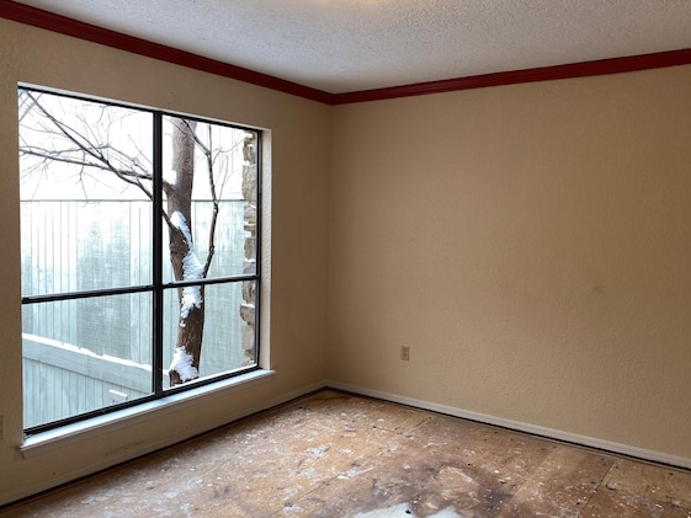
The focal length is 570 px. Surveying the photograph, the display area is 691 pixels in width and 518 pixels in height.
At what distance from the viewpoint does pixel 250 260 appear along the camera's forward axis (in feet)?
13.4

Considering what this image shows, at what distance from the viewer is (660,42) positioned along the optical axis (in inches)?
119

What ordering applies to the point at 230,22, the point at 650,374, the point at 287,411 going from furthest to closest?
1. the point at 287,411
2. the point at 650,374
3. the point at 230,22

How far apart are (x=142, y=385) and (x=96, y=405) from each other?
0.98 ft

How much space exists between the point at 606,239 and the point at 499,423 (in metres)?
1.40

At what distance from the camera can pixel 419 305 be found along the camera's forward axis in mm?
4184

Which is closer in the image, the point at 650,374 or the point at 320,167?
the point at 650,374

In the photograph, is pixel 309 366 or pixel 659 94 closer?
pixel 659 94

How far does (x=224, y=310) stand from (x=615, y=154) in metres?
2.70

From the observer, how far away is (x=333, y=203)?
180 inches

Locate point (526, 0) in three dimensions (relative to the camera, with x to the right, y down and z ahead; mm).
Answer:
(795, -1137, 2484)

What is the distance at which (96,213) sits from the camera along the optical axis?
3.14 metres

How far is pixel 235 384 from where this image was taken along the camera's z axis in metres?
3.82

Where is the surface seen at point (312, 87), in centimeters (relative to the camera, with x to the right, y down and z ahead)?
(-25, -129, 426)

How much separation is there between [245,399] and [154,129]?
1887 millimetres

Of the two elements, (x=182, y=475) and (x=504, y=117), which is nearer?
(x=182, y=475)

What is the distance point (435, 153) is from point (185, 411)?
2414 millimetres

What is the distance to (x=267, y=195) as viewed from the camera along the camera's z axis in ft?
13.3

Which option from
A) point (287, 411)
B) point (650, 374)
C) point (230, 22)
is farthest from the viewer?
point (287, 411)

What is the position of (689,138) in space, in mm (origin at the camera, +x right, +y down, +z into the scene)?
(1916, -674, 3175)

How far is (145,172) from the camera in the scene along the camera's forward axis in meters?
3.32

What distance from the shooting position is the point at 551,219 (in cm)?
361

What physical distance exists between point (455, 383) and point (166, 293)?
206 centimetres
